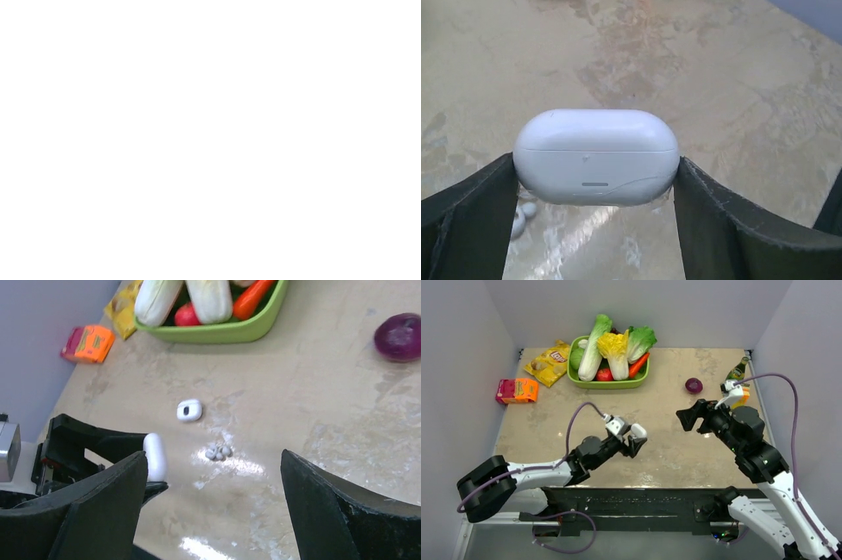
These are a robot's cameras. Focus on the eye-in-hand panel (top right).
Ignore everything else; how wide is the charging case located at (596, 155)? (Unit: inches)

1.5 inches

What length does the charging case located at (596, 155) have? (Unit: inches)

2.6 inches

